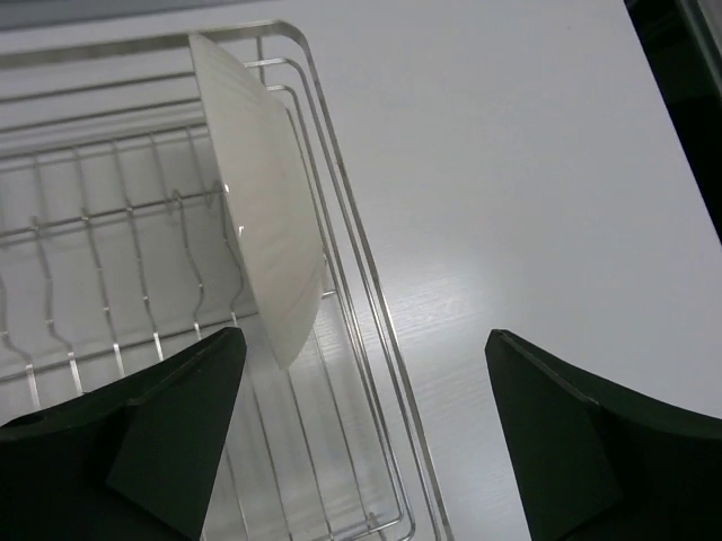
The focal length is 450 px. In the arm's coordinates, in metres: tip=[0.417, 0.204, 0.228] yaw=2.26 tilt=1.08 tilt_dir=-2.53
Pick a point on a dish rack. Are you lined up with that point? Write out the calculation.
Dish rack: pixel (121, 265)
Going straight down, the gripper lands at: (320, 360)
Error right in the picture ≈ -0.167 m
Error up in the picture ≈ 0.077 m
Picture right, in the arm's axes = (cos(yaw), sin(yaw)) = (cos(2.26), sin(2.26)) = (-0.636, 0.772)
Picture up, in the arm's axes = (-sin(yaw), cos(yaw)) = (-0.772, -0.636)
Move = error right × picture right + error up × picture up = -0.167 × (-0.636, 0.772) + 0.077 × (-0.772, -0.636) = (0.047, -0.178) m
New position = tip + move = (0.417, 0.204) + (0.047, -0.178) = (0.464, 0.026) m
Distance to move = √(0.047² + (-0.178)²) = 0.184 m
Lined up (within 0.02 m)? 0.184 ≥ 0.02, so no
